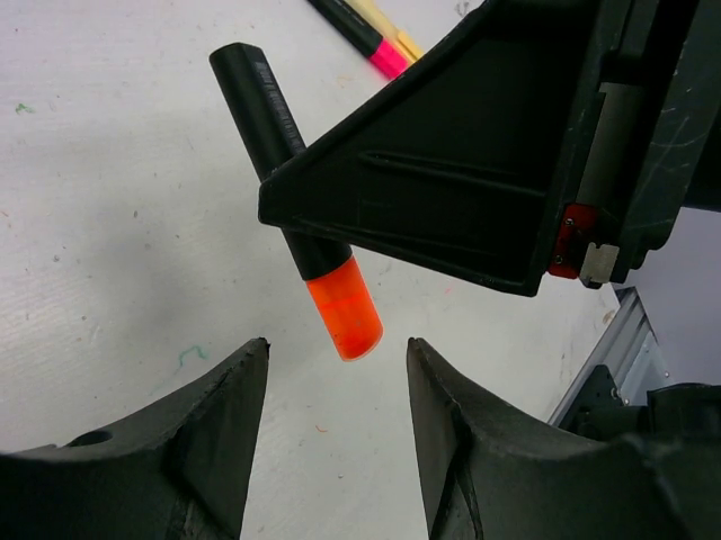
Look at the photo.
Operator: Q: lateral offset of the orange highlighter at 327,263 from the end effector's fingertips. I need it in centimetres. Number only. Count right as positive.
Robot: -0.4
Operator: From fingertips to the orange cap, what's the distance? I need it in centimetres. Number only.
Robot: 1.8
